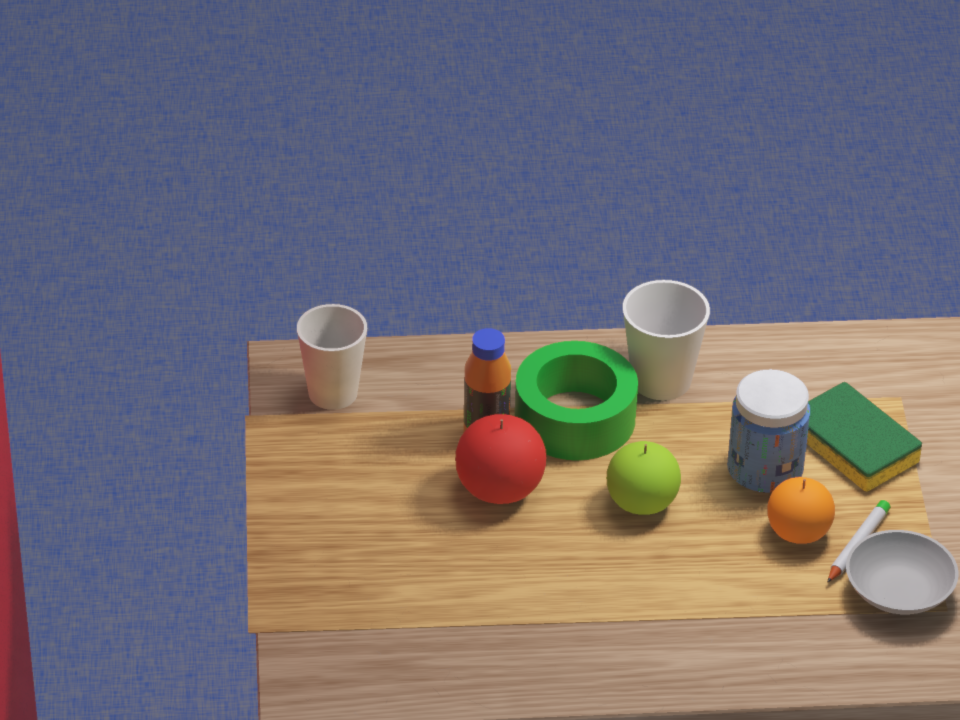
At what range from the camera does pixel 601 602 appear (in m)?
3.162

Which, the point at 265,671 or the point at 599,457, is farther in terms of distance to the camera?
the point at 599,457

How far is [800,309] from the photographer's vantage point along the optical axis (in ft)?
15.133

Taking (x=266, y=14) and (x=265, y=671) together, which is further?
(x=266, y=14)

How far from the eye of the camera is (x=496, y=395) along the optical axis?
3.268m

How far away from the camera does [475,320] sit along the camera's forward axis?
4.586 m

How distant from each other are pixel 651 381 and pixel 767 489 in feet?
0.549

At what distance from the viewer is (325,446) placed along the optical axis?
3307 millimetres

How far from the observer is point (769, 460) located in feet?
10.613

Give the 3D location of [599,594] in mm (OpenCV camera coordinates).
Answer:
(108, 211, 3169)

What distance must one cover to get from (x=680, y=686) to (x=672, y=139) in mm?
1883

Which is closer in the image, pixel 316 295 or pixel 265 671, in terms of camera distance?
pixel 265 671

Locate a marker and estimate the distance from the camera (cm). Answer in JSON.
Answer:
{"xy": [859, 535], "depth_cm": 321.3}

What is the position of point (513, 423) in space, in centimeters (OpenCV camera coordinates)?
(3.1, 5.8, 322.4)

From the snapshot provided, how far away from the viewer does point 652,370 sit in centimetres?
333.4

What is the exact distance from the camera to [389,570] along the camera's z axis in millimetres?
3187

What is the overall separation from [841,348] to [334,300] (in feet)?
4.287

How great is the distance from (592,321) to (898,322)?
1.165m

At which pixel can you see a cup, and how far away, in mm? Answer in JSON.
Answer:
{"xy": [332, 353], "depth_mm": 3286}
